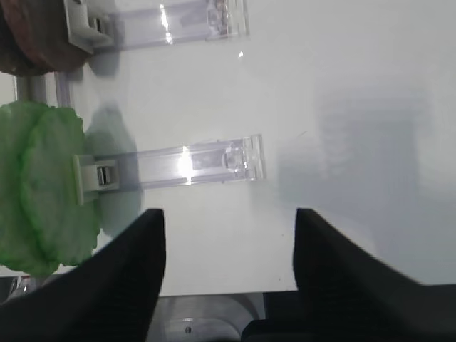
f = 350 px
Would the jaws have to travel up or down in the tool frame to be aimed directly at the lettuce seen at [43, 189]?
down
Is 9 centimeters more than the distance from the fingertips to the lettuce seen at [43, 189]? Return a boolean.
false
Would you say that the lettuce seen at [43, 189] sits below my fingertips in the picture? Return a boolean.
false
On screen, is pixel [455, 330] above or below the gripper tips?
below
